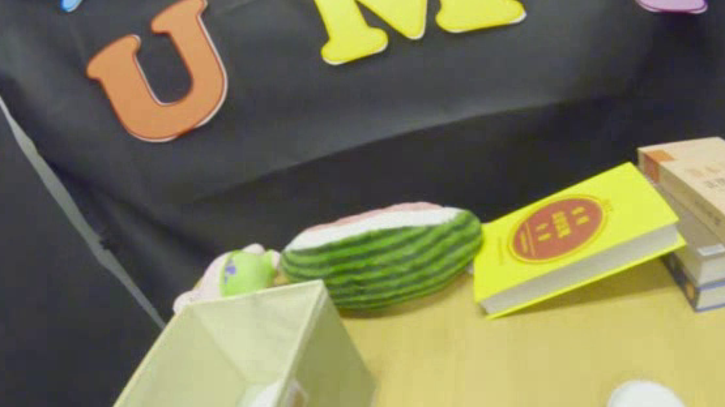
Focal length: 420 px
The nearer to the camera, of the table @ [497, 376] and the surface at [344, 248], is the table @ [497, 376].
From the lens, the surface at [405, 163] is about 0.781m away.
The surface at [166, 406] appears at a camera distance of 0.367m.
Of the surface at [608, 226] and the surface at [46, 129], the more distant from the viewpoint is the surface at [46, 129].
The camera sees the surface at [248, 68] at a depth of 0.744m.
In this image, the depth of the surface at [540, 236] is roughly 0.518m.
